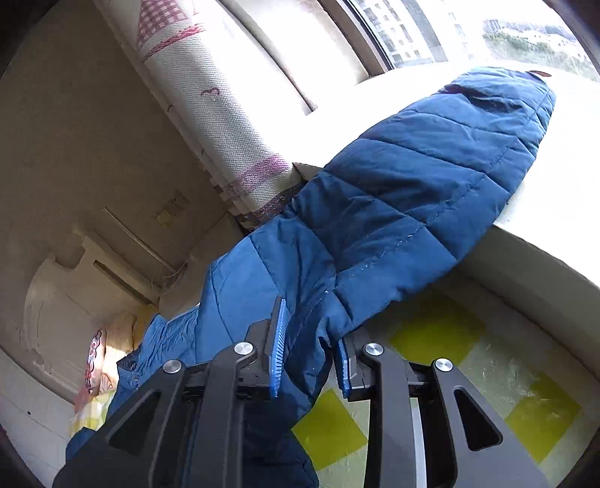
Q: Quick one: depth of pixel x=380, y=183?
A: Approx. 13 cm
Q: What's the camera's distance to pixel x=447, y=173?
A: Approx. 10 cm
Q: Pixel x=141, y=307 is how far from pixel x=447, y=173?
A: Approx. 128 cm
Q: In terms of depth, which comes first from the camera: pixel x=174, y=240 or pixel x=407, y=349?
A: Pixel x=407, y=349
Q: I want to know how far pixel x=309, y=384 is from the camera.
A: Approx. 9 cm
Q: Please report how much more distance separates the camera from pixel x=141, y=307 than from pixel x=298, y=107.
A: Approx. 47 cm
